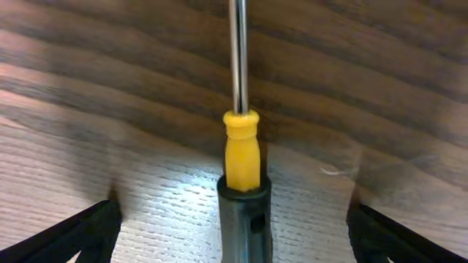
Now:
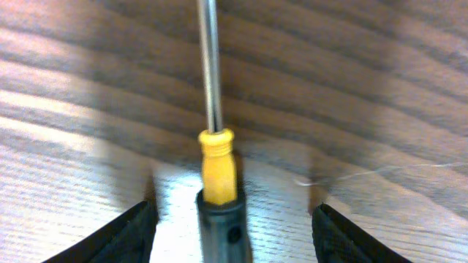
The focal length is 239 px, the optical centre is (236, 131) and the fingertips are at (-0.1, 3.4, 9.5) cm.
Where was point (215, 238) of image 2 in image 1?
[237, 226]
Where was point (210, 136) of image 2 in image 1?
[235, 117]
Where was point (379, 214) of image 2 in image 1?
[410, 207]
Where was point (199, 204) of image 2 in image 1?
[219, 190]
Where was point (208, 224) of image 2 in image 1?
[230, 211]
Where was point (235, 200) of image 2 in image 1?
[259, 187]
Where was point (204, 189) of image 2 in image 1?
[227, 174]
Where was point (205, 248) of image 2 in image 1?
[224, 236]
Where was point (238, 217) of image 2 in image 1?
[262, 205]
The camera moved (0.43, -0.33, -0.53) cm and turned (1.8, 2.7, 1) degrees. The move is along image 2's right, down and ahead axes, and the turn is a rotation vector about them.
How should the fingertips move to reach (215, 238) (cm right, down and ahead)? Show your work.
Same point in image 1: (237, 226)
Lens distortion: small, but the shift is too small to rely on once the turn is undone
Depth ≈ 8.1 cm
Right of the camera = (x - centre x) * depth / focal length = (215 - 236) * 8.1 / 239 = -0.7 cm
Down from the camera = (y - centre y) * depth / focal length = (238 - 131) * 8.1 / 239 = 3.6 cm
From the fingertips = (right, down, depth) - fingertips = (-0.7, 3.6, 8.1) - (-0.1, 3.4, 9.5) = (-0.6, 0.2, -1.4) cm
Is that point where the fingertips would close? yes
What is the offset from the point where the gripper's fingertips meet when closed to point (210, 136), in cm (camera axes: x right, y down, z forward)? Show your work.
Same point in image 1: (235, 117)
Lens distortion: small
Without the rotation = (235, 117) rotated by (-1.8, -2.7, -1) degrees = (224, 125)
Parallax in x = 224 - 210 = 14 px
Pixels from centre = 224 - 236 = -12 px
Depth = (focal length * move right - pixels from centre * move ahead) / parallax = (239 * 0.43 - (-12) * (-0.53)) / 14 = (102.77 - 6.36) / 14 = 96.41 / 14 = 6.9 cm
Right of the camera = (x - centre x) * depth / focal length = (210 - 236) * 6.9 / 239 = -0.8 cm
Down from the camera = (y - centre y) * depth / focal length = (136 - 131) * 6.9 / 239 = 0.1 cm
From the fingertips = (right, down, depth) - fingertips = (-0.8, 0.1, 6.9) - (-0.1, 3.4, 9.5) = (-0.7, -3.3, -2.6) cm
Is that point where the fingertips would close? no
